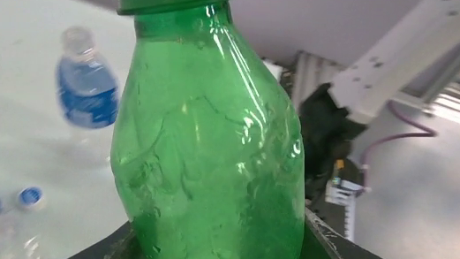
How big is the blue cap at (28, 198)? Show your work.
True span: about 3.1 cm
Opposite edges: (18, 198), (44, 198)
Span in pixels = 44 - 18 = 26 px
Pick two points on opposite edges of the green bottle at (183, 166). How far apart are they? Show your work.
True span: about 6.1 cm
Opposite edges: (114, 179), (303, 145)
Span in pixels = sqrt((303 - 114)^2 + (179 - 145)^2) = 192 px
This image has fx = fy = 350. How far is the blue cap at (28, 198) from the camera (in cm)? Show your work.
Depth = focal length * true span / span in pixels = 350 * 3.1 / 26 = 41.7 cm
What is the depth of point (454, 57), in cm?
67.6
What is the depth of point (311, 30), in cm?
71.7
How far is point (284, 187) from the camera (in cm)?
10.7
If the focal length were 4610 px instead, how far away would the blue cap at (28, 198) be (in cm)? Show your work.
Depth = focal length * true span / span in pixels = 4610 * 3.1 / 26 = 549.7 cm
